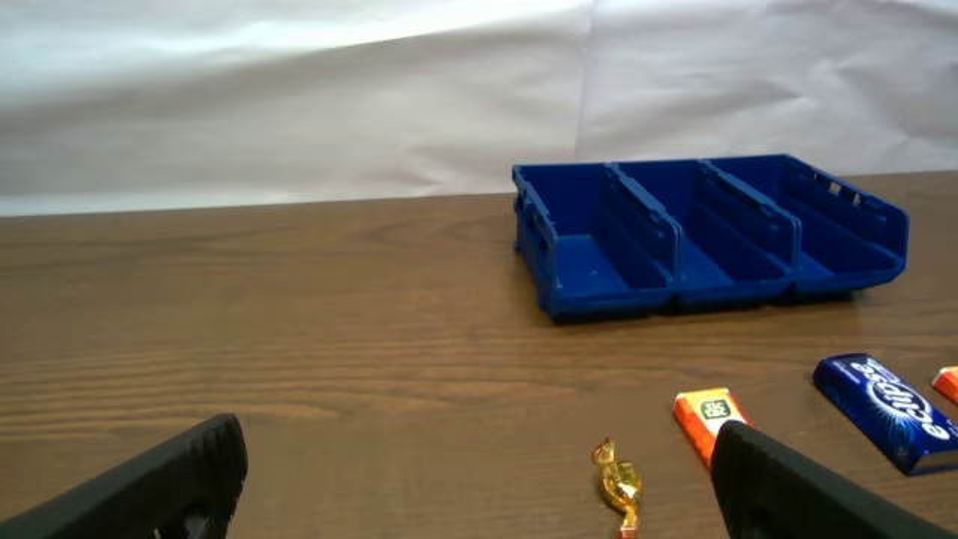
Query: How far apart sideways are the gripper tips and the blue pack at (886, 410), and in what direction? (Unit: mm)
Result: Right 238 millimetres.
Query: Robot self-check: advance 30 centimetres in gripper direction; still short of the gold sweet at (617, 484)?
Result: No.
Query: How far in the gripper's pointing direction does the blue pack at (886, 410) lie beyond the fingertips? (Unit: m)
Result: 0.163 metres.
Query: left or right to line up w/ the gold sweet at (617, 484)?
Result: Right.
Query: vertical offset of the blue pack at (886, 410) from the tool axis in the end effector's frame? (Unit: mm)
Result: Down 127 millimetres.
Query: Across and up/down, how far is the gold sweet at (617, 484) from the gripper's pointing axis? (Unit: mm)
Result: Right 73 millimetres and down 144 millimetres.
